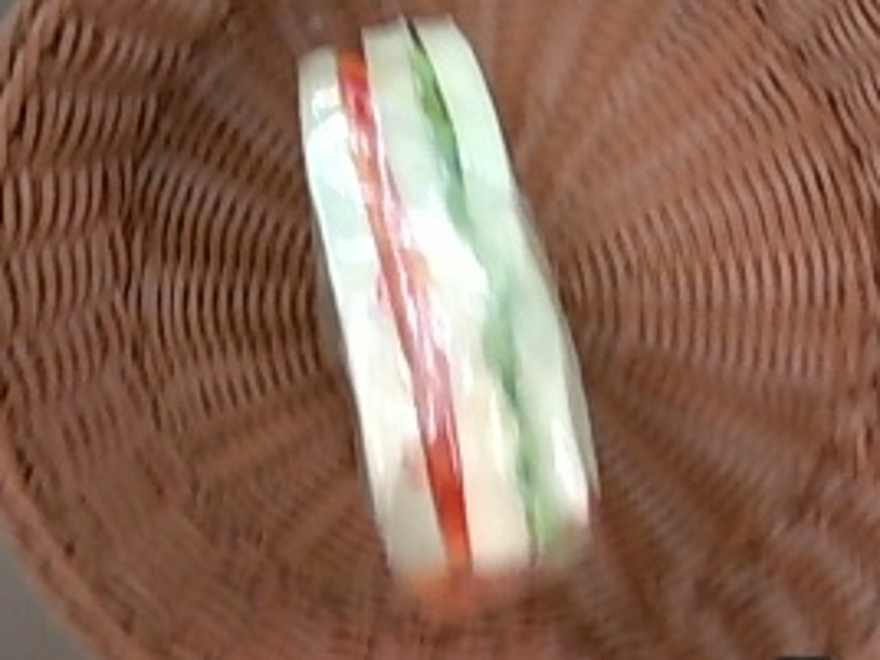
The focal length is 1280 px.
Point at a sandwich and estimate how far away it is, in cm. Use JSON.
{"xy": [438, 313], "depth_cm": 31.5}
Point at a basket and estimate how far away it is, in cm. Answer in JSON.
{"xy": [142, 497], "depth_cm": 39.0}
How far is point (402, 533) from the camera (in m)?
0.322
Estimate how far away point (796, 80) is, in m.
0.362
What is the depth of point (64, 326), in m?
0.379
